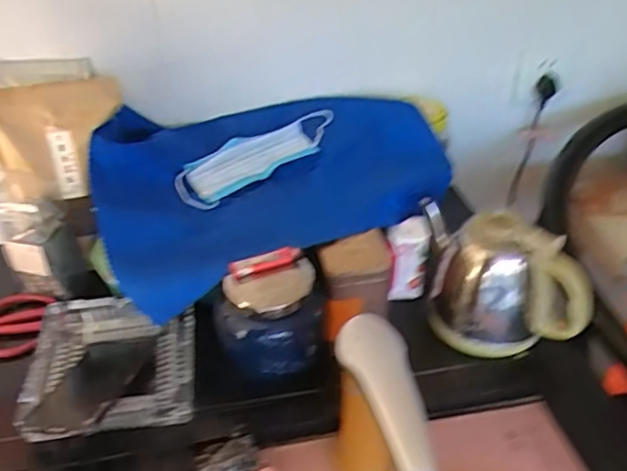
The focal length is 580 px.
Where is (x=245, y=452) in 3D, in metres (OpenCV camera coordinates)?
(-0.070, 0.223, 0.594)

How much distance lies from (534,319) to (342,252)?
0.237 meters

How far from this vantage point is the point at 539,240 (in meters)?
0.638

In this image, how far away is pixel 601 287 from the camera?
0.922 m

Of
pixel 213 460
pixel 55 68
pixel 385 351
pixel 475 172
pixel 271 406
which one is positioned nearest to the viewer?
pixel 385 351

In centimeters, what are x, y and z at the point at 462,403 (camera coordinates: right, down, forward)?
(17.1, 19.4, 68.1)

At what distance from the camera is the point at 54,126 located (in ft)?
2.309

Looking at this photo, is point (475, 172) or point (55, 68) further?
point (475, 172)

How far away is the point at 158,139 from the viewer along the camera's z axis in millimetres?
764

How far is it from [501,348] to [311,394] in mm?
236

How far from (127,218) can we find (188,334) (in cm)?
18.6

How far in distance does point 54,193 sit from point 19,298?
0.540 ft

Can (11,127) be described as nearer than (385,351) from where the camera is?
No

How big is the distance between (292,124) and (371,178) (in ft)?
0.442

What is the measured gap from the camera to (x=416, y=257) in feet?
2.431

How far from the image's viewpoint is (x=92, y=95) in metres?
0.681

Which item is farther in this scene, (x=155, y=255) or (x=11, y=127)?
(x=155, y=255)

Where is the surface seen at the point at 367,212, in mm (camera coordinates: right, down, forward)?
(71, -31, 774)

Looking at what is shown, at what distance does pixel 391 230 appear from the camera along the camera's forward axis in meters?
0.721

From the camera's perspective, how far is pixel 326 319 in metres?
0.656

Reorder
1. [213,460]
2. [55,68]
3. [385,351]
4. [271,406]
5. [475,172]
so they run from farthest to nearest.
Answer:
[475,172], [55,68], [271,406], [213,460], [385,351]

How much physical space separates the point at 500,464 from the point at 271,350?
0.268 meters

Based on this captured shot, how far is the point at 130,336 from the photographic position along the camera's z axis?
2.412 feet
